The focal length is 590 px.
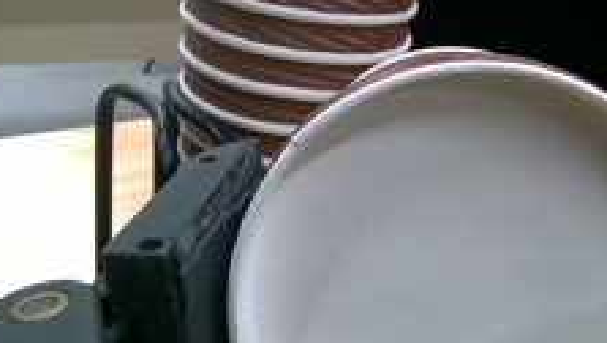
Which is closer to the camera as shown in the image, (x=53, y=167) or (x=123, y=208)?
(x=123, y=208)

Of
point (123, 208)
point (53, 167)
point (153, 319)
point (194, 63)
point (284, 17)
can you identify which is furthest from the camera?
point (53, 167)

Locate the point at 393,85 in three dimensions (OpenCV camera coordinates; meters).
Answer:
(0.013, -0.012, 0.081)

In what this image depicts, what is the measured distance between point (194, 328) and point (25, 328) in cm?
1.9

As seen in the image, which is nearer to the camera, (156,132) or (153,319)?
(153,319)

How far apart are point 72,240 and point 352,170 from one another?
314 mm

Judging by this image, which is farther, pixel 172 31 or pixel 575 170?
pixel 172 31

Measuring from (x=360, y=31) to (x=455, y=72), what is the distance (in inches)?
4.92

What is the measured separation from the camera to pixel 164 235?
79 mm

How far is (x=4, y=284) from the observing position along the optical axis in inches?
12.89

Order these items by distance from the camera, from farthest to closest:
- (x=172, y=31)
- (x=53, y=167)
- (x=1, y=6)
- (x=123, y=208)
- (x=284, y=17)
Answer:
(x=172, y=31)
(x=1, y=6)
(x=53, y=167)
(x=123, y=208)
(x=284, y=17)

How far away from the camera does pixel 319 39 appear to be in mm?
197

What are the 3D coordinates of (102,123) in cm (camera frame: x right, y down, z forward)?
(-7.9, -1.9, 25.3)

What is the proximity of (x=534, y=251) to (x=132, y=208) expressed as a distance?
35.0cm

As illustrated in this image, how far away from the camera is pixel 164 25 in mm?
1683

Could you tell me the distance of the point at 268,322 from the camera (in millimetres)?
90

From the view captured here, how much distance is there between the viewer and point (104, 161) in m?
0.263

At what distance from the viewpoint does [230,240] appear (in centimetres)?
9.2

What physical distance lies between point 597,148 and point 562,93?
1.0 cm

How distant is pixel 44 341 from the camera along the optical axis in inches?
2.67

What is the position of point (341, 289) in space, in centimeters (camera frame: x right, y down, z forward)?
(0.6, 1.8, 9.0)

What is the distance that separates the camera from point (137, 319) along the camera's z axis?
0.079 meters
